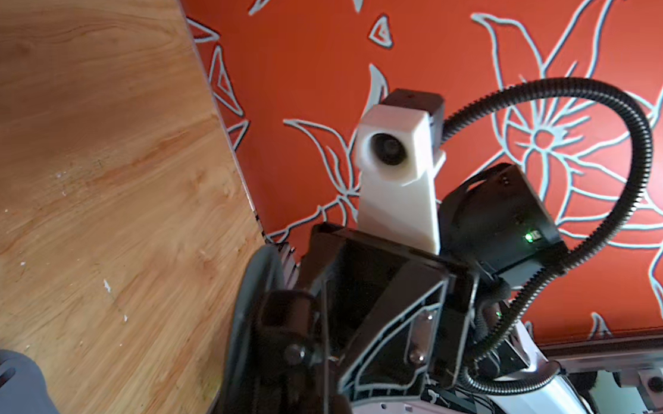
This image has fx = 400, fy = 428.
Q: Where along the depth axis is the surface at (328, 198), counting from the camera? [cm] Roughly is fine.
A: 71 centimetres.
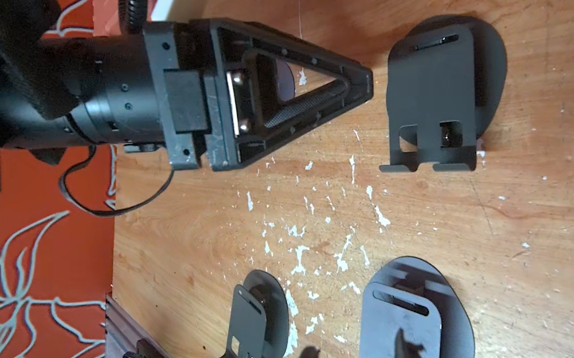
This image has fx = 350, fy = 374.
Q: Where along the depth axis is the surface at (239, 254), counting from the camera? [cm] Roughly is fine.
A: 41 centimetres.
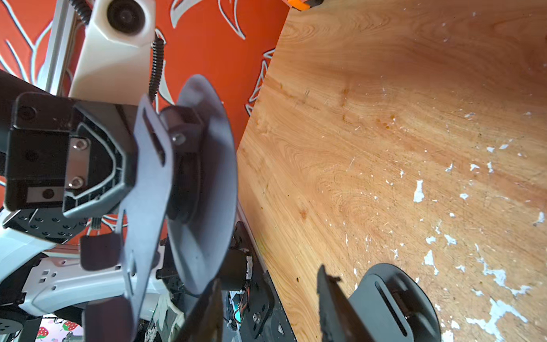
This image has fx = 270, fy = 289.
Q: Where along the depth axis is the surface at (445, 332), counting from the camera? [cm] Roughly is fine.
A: 22 centimetres.
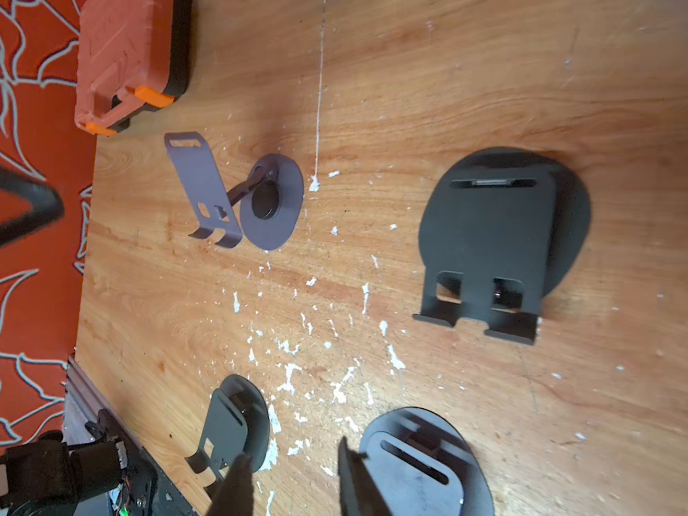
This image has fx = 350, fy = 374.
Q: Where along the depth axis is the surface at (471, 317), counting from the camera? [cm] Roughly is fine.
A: 21 centimetres.
